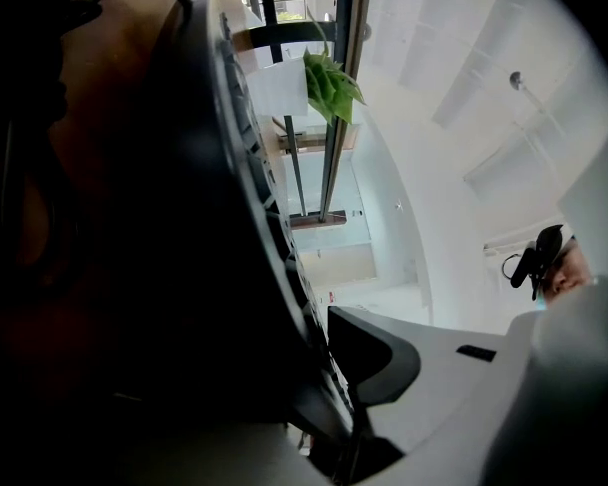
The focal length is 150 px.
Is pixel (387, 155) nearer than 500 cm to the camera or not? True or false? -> True.
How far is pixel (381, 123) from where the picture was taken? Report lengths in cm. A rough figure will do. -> 193 cm, roughly.
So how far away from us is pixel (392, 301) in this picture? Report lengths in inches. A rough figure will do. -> 76 in, roughly.
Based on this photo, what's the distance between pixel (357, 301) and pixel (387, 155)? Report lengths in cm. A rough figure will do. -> My estimate is 238 cm.
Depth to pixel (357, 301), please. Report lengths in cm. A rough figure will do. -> The depth is 238 cm.
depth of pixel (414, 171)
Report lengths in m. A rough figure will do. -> I'd estimate 1.76 m.
